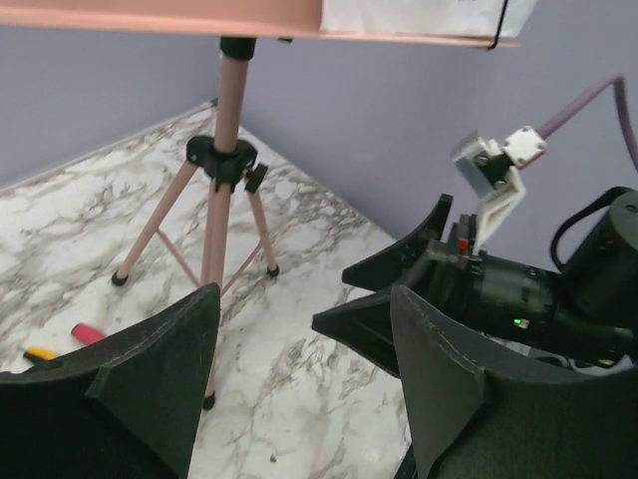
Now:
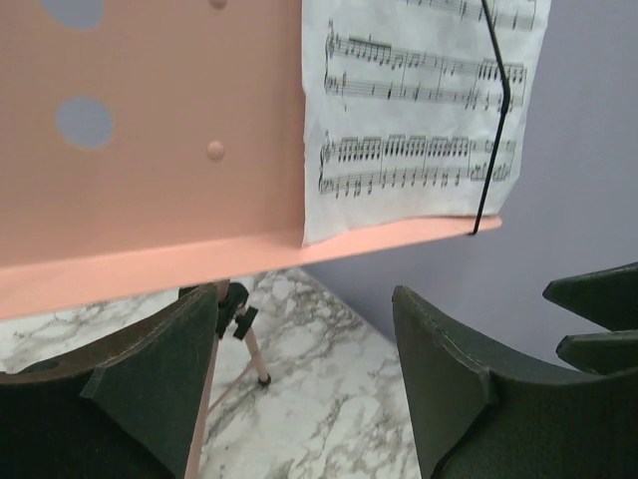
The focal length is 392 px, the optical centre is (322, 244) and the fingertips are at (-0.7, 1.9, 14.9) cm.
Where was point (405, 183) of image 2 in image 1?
out of view
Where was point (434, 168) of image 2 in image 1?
out of view
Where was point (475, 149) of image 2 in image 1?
out of view
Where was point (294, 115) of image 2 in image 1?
out of view
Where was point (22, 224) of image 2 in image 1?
out of view
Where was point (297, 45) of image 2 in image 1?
out of view
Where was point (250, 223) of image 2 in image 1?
[268, 11]
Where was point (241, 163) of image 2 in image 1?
out of view
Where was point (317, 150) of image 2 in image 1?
out of view
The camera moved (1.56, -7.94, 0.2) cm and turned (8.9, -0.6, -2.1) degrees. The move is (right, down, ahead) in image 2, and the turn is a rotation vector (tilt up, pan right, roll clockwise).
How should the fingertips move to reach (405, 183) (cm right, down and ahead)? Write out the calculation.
In image 1: out of view, so can't triangulate
Depth by eye ≈ 26.7 cm
Right of the camera = (x − centre x) × depth ÷ focal length = (405 − 322) × 26.7 ÷ 392 = 5.7 cm
Down from the camera = (y − centre y) × depth ÷ focal length = (183 − 244) × 26.7 ÷ 392 = -4.2 cm
Offset = (right, down, depth) − fingertips = (5.7, -4.2, 26.7) − (-0.7, 1.9, 14.9) = (6.4, -6.1, 11.8) cm
If I closed now, would that point be between the fingertips? no
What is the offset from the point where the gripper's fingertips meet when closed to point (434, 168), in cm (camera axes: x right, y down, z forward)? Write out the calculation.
In image 1: out of view, so can't triangulate
Depth by eye ≈ 27.7 cm
Right of the camera = (x − centre x) × depth ÷ focal length = (434 − 322) × 27.7 ÷ 392 = 7.9 cm
Down from the camera = (y − centre y) × depth ÷ focal length = (168 − 244) × 27.7 ÷ 392 = -5.4 cm
Offset = (right, down, depth) − fingertips = (7.9, -5.4, 27.7) − (-0.7, 1.9, 14.9) = (8.6, -7.3, 12.8) cm
If I closed now, would that point be between the fingertips? no
